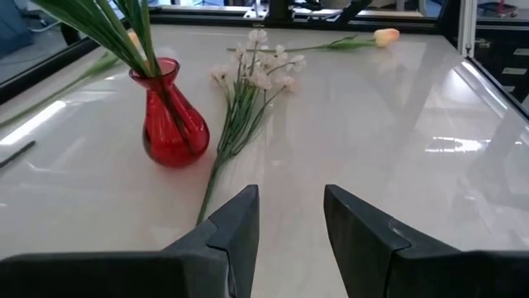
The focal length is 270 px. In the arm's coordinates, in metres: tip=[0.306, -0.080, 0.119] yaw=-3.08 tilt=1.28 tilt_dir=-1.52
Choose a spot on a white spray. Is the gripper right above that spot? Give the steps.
White spray: at (252, 79)
Where the gripper would land: below the image
Gap right in the image ≈ -0.029 m
Gap up in the image ≈ 0.281 m
Image right, in the arm's axes = (cos(yaw), sin(yaw)) = (cos(-3.08), sin(-3.08)) = (-0.998, -0.062)
Image up, in the arm's axes = (-sin(yaw), cos(yaw)) = (0.062, -0.998)
Move = gap right × image right + gap up × image up = -0.029 × (-0.998, -0.062) + 0.281 × (0.062, -0.998) = (0.046, -0.279) m
New position = tip + move = (0.306, -0.080) + (0.046, -0.279) = (0.352, -0.359) m
Distance to move = √(0.046² + (-0.279)²) = 0.283 m
Lined up (within 0.02 m)? 0.283 ≥ 0.02, so no
